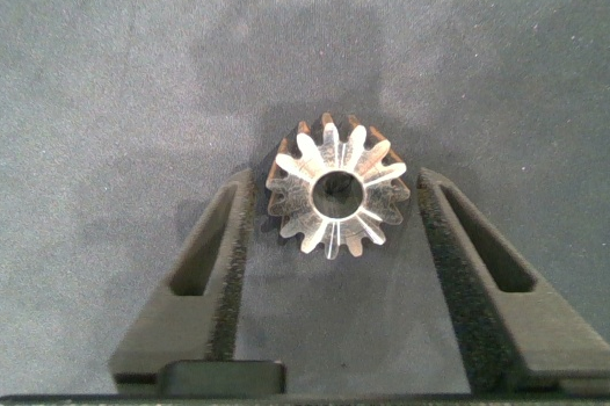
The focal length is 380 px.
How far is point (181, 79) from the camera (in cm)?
12.3
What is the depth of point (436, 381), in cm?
16.4
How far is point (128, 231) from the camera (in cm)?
14.3
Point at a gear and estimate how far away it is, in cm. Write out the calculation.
Position in the image: (336, 191)
Opposite edges: (272, 167), (394, 204)
Apparent span = sqrt((394 - 272)^2 + (204 - 167)^2) = 127 px
True span: about 3.8 cm
Distance = focal length * true span / apparent span = 380 * 3.8 / 127 = 11.4 cm
